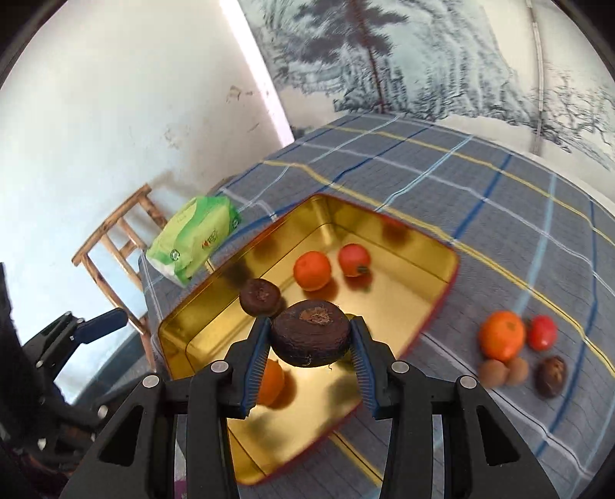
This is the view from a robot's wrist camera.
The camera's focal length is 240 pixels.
Which way, left or right, should the plaid cloth at (457, 184) be dragged across the image to reach the dark brown round fruit at (310, 335)?
left
Is the dark brown round fruit at (310, 335) too wide for the fingers, given they open to 0.9 inches? Write 1 for yes and 0 for no.
1
Does the tangerine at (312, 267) come in wider than 0.89 inches? Write 1 for yes and 0 for no.
1
In the frame, which way do you look from the plaid cloth at (457, 184) to find the dark brown round fruit at (310, 335): down or up?
down
To get the plaid cloth at (457, 184) over to the tangerine, would it have to go right or left in the image?
left
To be at the dark brown round fruit at (310, 335), must the tangerine go farther from the camera or closer to it?
closer
to bring the dark brown round fruit at (310, 335) to the plaid cloth at (457, 184), closer to camera or farther from camera?
farther
Is the plaid cloth at (457, 184) down or up from the tangerine as it appears in the image?
up
